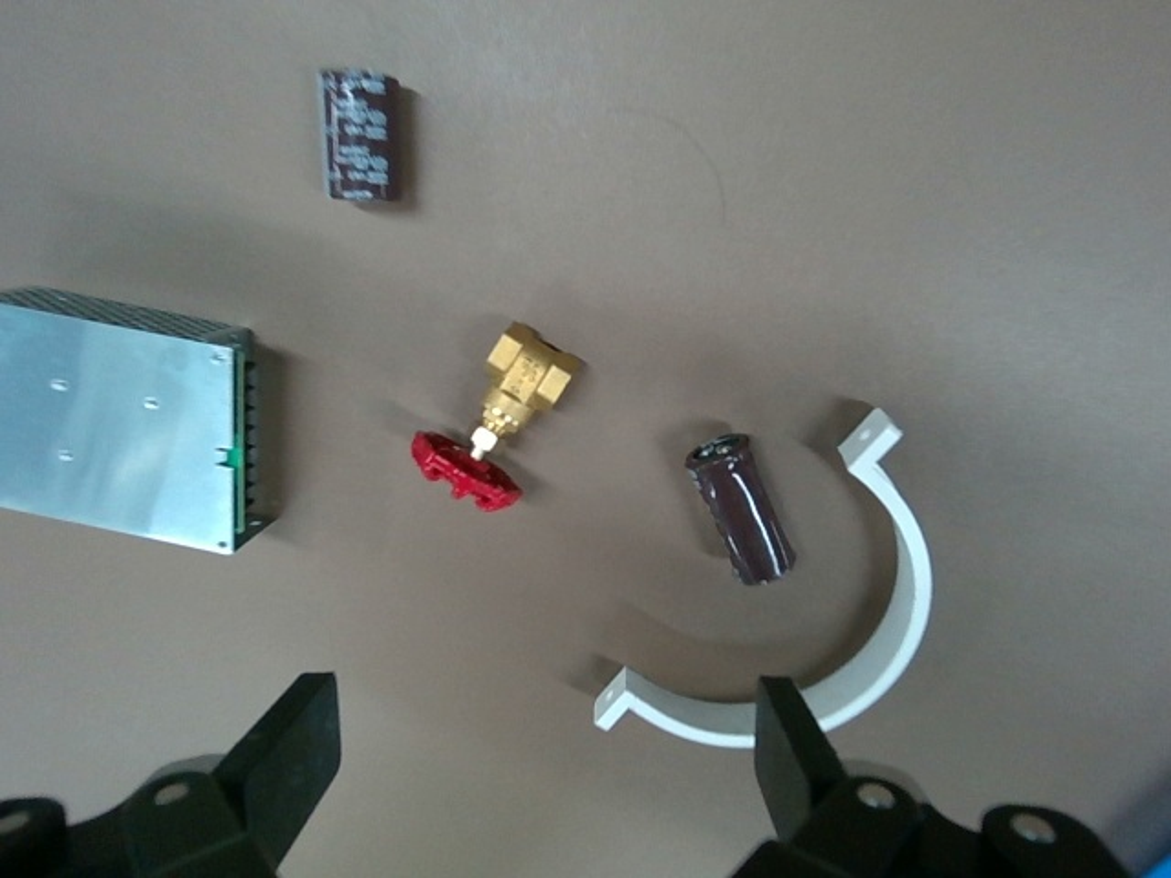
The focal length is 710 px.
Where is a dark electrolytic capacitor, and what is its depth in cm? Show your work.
Pixel: (740, 509)
Edges: (713, 441), (769, 582)
Apparent size = sqrt((769 - 713)^2 + (582 - 441)^2) = 152 px
Real size: about 6.6 cm
Depth = focal length * real size / apparent size = 710 * 6.6 / 152 = 30.8 cm
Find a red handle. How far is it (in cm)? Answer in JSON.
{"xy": [460, 465], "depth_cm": 29.3}
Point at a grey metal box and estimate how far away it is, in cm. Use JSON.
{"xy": [128, 447], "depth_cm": 30.9}
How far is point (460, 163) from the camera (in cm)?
29.3
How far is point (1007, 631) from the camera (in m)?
0.34
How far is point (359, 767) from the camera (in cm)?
40.2
